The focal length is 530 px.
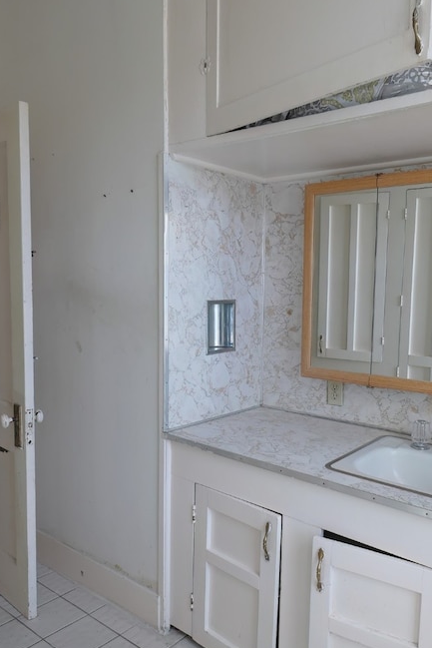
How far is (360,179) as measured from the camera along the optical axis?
1895 mm

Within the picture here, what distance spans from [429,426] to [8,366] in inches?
62.0

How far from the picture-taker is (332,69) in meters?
1.31

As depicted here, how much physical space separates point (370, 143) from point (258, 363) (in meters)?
1.04

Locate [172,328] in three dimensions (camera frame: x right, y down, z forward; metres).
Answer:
(-0.16, 0.02, 1.93)

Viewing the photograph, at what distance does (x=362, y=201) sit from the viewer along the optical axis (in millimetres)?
1904

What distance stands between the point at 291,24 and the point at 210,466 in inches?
52.7

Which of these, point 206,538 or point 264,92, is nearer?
point 264,92

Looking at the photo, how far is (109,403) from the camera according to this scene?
2.13 m

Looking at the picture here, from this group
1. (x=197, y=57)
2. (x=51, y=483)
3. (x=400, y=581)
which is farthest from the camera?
(x=51, y=483)

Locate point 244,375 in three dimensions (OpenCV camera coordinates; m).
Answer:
(0.12, 0.22, 2.24)

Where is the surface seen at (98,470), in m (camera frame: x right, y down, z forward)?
(-0.48, 0.61, 2.20)

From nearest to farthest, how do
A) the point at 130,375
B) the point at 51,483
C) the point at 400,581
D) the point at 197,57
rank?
the point at 400,581, the point at 197,57, the point at 130,375, the point at 51,483

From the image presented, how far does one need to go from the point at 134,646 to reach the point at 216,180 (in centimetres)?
175

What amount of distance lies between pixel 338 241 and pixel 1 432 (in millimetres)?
1513

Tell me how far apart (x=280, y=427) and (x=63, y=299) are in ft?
3.50

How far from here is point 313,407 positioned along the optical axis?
2151mm

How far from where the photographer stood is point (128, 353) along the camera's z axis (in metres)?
2.04

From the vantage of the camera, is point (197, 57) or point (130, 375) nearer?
point (197, 57)

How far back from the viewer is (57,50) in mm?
2216

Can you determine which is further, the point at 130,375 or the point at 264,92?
the point at 130,375

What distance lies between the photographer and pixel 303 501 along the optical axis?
153cm

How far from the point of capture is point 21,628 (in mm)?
2012
